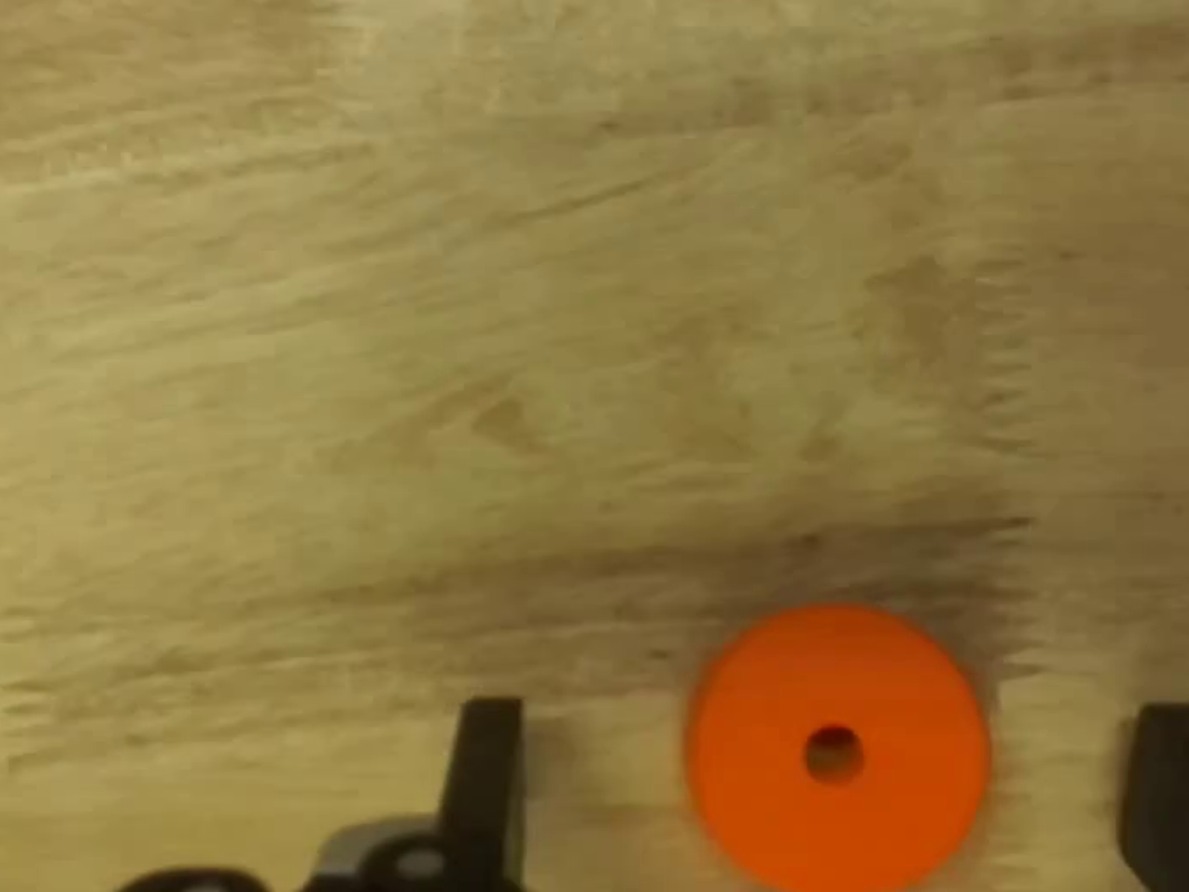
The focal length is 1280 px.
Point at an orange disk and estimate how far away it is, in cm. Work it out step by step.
Position in the image: (836, 738)
Edges: (687, 753), (988, 753)
Apparent span = 988 - 687 = 301 px
Real span: about 3.7 cm
Distance = focal length * real span / apparent span = 1280 * 3.7 / 301 = 15.7 cm
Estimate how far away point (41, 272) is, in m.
0.17
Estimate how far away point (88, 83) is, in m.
0.17
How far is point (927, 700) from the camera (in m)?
0.16
